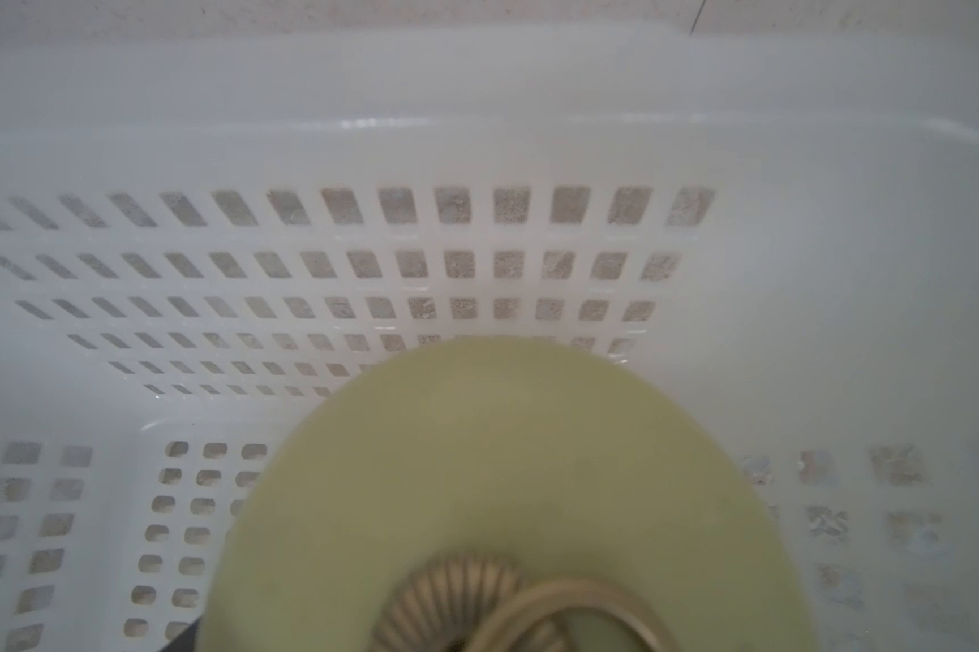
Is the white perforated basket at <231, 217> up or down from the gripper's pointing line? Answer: up
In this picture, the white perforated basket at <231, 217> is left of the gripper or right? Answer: left
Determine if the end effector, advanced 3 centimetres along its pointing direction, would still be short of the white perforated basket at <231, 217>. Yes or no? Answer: no
